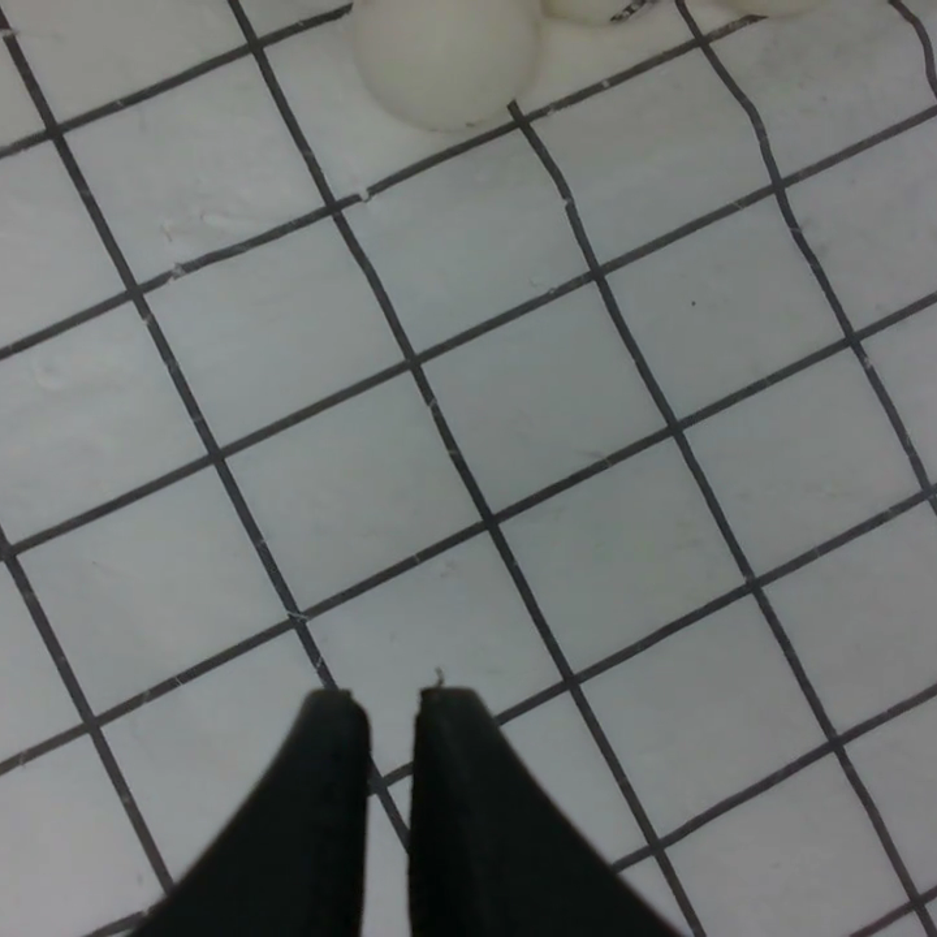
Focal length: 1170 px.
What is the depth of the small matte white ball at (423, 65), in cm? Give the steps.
Actual span ≈ 4.0 cm
Edge pixels: (357, 65), (535, 65)
Apparent span = 535 - 357 = 178 px
Distance from the camera = focal length × actual span / apparent span = 1170 × 4.0 / 178 = 26.3 cm
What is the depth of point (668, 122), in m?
0.277
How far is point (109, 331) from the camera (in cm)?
25.7
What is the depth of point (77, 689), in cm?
24.8
